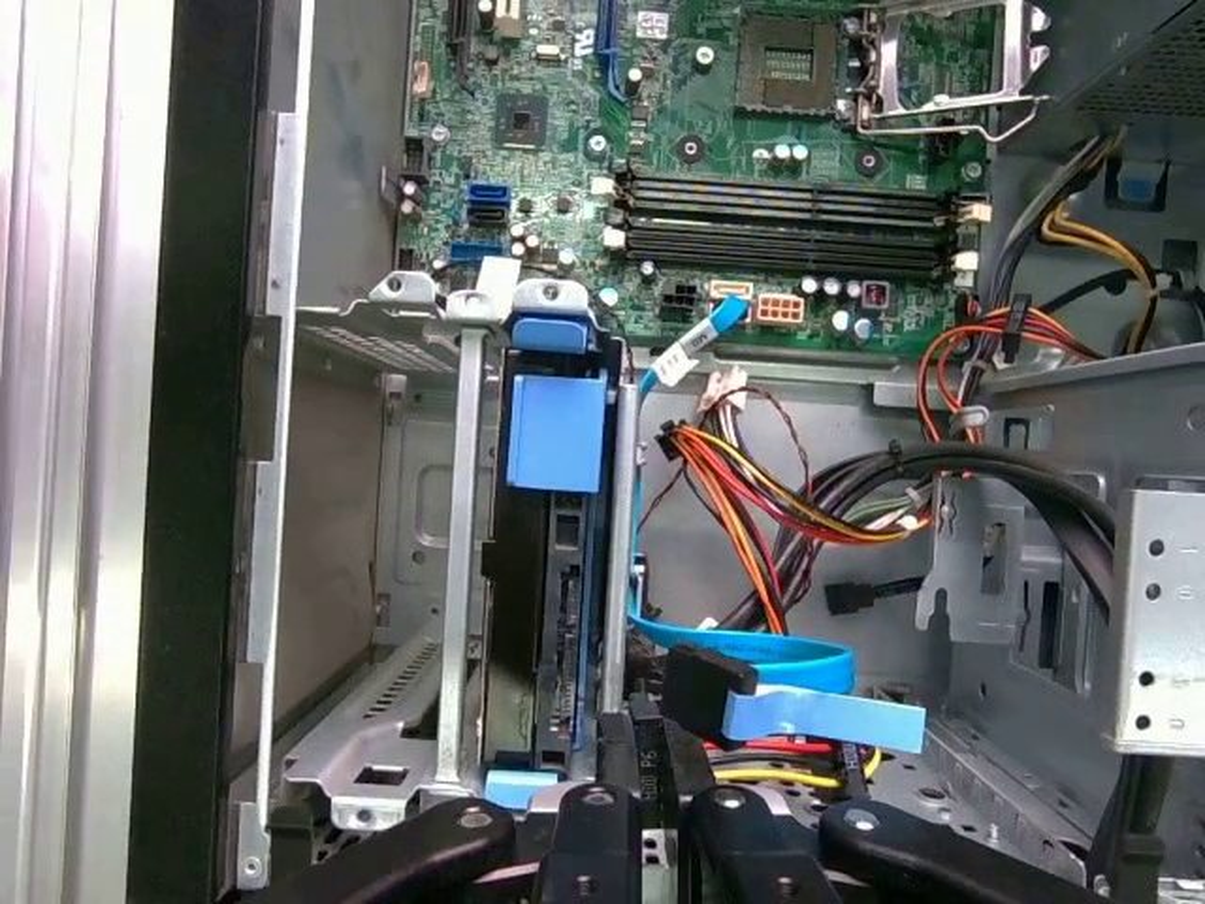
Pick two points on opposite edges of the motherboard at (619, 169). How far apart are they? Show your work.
Physical size ~ 24.6 cm
Endpoints: (402, 161), (985, 183)
Size in pixels = sqrt((985 - 402)**2 + (183 - 161)**2) = 583 px
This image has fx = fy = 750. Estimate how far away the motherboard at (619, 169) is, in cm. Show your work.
Depth = focal length * physical size / size in pixels = 750 * 24.6 / 583 = 31.6 cm
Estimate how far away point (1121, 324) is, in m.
0.33
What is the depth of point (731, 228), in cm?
31.2
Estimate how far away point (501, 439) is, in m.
0.18
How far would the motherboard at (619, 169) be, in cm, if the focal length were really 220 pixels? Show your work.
Depth = focal length * physical size / size in pixels = 220 * 24.6 / 583 = 9.3 cm
